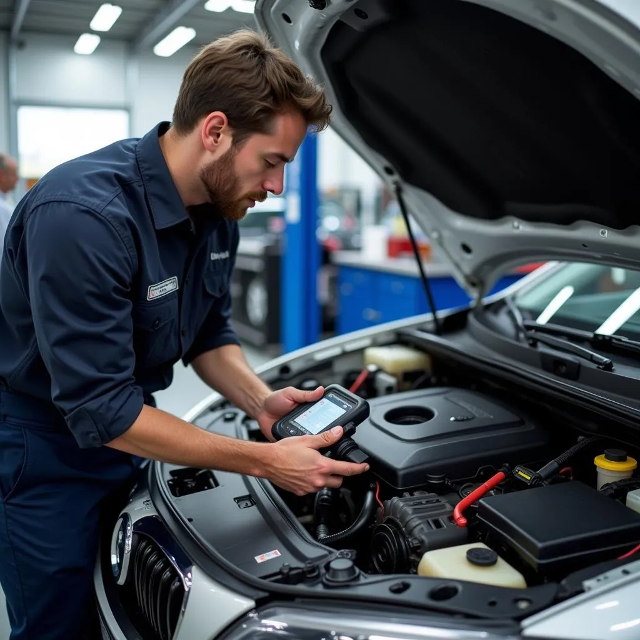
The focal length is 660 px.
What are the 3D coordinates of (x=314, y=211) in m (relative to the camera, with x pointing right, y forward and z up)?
(-0.04, 4.67, 0.77)

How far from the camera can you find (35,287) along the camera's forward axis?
1.17 meters

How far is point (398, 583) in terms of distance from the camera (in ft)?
3.23

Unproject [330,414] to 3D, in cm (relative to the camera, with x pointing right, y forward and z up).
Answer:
(2, 137, -20)

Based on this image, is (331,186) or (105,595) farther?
(331,186)

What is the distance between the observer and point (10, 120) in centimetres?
796

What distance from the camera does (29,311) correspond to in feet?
4.40

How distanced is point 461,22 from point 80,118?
8.12m

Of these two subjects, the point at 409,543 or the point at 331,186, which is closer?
the point at 409,543

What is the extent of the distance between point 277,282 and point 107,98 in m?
4.48

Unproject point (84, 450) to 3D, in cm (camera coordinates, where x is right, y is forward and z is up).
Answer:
(-52, 144, -29)

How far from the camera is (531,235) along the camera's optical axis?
1.76 metres

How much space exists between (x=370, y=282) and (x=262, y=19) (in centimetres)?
334

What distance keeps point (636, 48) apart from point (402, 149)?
877mm

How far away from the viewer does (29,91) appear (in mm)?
7883

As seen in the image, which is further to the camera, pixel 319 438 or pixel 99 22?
pixel 99 22

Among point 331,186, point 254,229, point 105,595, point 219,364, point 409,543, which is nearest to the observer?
point 409,543

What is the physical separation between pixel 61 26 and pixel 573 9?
6.71 metres

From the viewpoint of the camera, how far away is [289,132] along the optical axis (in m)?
1.33

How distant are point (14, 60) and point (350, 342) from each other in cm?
708

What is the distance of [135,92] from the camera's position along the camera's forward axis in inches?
325

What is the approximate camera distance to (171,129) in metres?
1.41

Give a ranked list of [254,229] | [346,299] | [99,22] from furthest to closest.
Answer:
1. [254,229]
2. [99,22]
3. [346,299]
